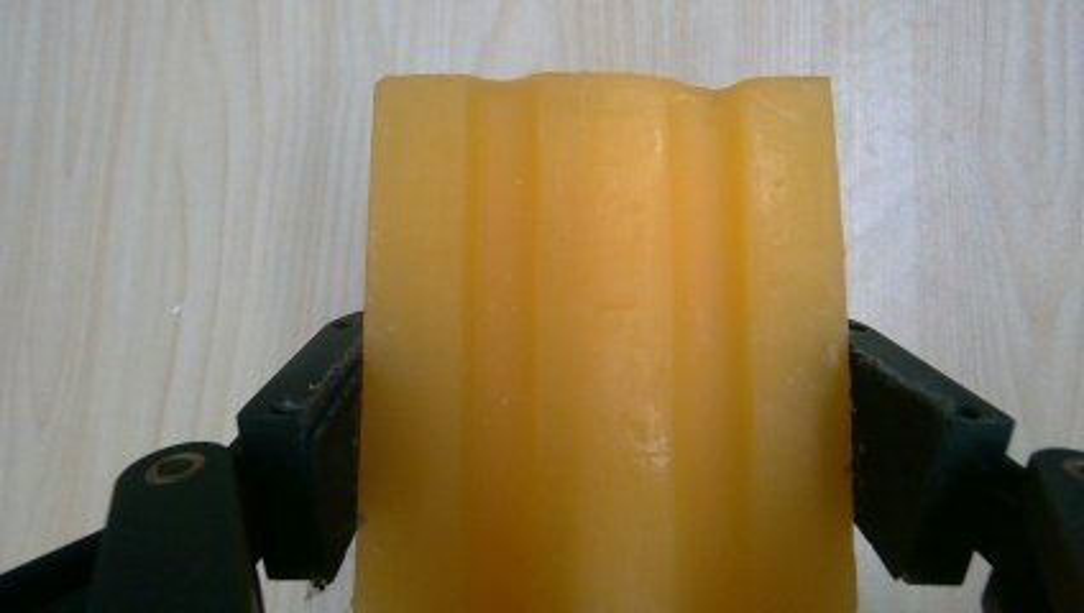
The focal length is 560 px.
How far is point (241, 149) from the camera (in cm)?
21.4
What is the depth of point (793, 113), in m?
0.077
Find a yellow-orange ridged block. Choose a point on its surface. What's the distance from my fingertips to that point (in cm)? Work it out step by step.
Where the fingertips would meet: pixel (589, 343), depth ≈ 11.4 cm
Yellow-orange ridged block: pixel (607, 417), depth ≈ 7.2 cm
Forward = object depth - fingertip depth = 7.2 - 11.4 = -4.2 cm
Right of the fingertips ≈ -0.1 cm
Down from the fingertips ≈ 0.7 cm
Distance = sqrt(forward^2 + right^2 + down^2) = sqrt((-4.2)^2 + (-0.1)^2 + 0.7^2) = 4.3 cm
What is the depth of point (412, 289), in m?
0.075
